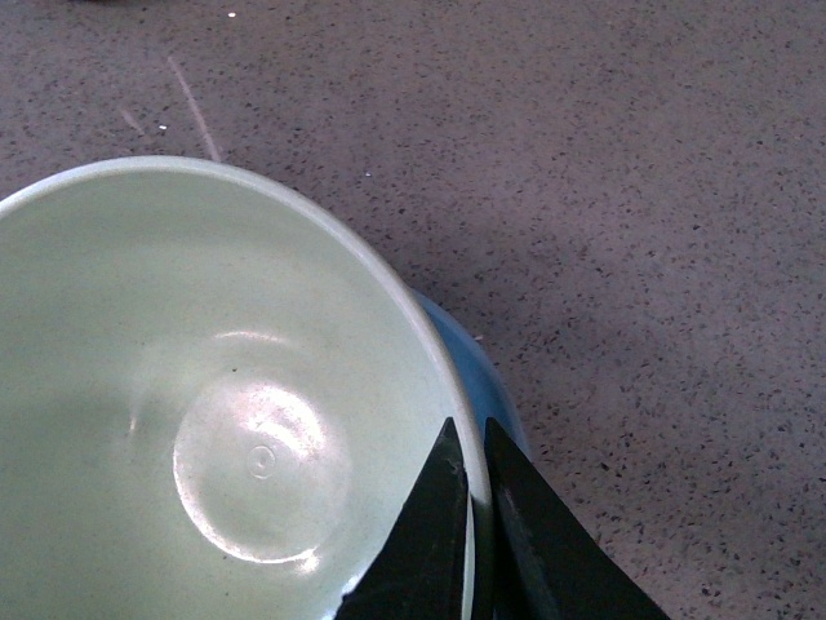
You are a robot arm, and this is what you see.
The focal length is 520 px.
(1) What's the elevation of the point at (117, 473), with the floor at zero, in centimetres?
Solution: 4.7
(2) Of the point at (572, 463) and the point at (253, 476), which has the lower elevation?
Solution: point at (572, 463)
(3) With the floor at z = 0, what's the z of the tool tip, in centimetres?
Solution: 9.0
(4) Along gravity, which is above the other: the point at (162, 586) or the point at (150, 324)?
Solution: point at (150, 324)
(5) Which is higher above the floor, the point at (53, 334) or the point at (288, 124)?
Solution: point at (53, 334)
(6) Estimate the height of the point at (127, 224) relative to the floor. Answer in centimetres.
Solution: 9.4
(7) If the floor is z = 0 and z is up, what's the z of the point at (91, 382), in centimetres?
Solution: 5.9
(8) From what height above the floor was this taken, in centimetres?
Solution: 19.2
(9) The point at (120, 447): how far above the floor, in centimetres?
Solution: 4.9
